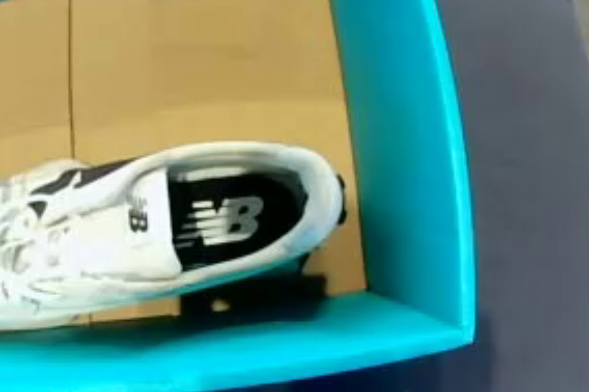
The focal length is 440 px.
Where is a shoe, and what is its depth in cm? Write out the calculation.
Location: (44, 247)
Opposite edges: (122, 163), (134, 301)
Size in pixels = √((134 - 122)² + (301 - 163)²) = 139 px
True size ≈ 7.0 cm
Depth = focal length · true size / size in pixels = 440 · 7.0 / 139 = 22.2 cm
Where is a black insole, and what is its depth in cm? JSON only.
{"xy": [229, 216], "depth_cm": 26.7}
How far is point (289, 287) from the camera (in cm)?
32.4
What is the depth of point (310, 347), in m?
0.20
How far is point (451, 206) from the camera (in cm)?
19.5
